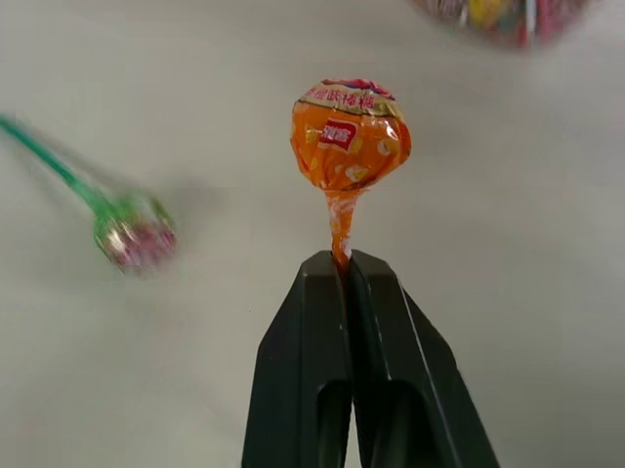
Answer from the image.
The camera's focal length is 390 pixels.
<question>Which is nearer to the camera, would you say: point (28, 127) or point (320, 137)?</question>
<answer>point (320, 137)</answer>
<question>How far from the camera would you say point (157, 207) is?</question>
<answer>16.8 centimetres</answer>
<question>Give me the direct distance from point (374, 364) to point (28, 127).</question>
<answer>18.8 centimetres</answer>
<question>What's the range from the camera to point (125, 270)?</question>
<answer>15.6 centimetres</answer>
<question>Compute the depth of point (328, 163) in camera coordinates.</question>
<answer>9.0 centimetres</answer>
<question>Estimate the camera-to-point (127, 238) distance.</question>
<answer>15.4 centimetres</answer>
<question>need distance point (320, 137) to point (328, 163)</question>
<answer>0.6 centimetres</answer>
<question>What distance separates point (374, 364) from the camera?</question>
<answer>6.3 centimetres</answer>
